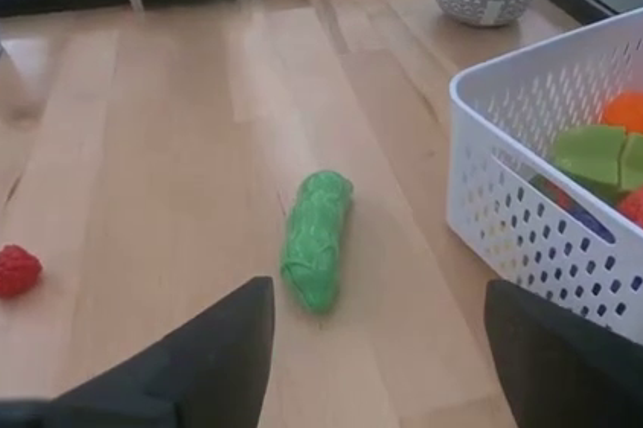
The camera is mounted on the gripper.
Pulling the red strawberry @ 12,273 toward the side edge of the photo it's farthest from: right or left?
right
If I push the red strawberry @ 12,273 from its right side, will it move away from the centre or toward the centre of the photo?
away from the centre
